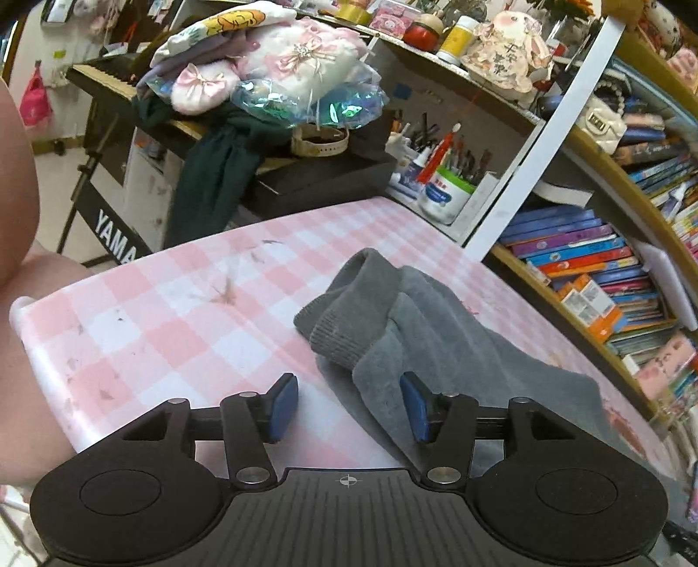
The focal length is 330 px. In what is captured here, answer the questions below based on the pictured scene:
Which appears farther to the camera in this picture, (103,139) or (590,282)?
(103,139)

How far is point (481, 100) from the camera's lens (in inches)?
24.08

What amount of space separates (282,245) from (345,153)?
0.881 feet

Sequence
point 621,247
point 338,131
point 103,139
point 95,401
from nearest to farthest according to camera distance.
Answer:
1. point 95,401
2. point 338,131
3. point 621,247
4. point 103,139

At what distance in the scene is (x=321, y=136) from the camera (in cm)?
43.7

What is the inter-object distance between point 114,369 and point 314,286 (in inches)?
6.34

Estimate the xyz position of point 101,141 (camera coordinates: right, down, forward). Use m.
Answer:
(-0.778, -0.501, 0.705)

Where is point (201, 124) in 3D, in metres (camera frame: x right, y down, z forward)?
(-0.210, -0.251, 0.379)

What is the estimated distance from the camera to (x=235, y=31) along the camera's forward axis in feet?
0.995

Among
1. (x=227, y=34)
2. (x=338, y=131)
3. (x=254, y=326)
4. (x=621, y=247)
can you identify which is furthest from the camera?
(x=621, y=247)

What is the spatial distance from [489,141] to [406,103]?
251 millimetres

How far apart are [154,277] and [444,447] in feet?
0.599

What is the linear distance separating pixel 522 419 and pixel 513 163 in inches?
24.14

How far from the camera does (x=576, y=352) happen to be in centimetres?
51.5

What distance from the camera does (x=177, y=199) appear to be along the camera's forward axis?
351 millimetres

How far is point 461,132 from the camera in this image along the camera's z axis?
737mm

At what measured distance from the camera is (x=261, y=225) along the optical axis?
284 millimetres

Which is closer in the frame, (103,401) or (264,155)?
(103,401)

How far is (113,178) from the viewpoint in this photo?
110.8cm

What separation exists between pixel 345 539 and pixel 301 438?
0.365 feet

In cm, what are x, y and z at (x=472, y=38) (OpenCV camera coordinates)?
(23.6, -50.7, 44.2)

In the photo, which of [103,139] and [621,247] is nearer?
[621,247]

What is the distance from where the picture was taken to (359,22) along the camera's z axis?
530mm
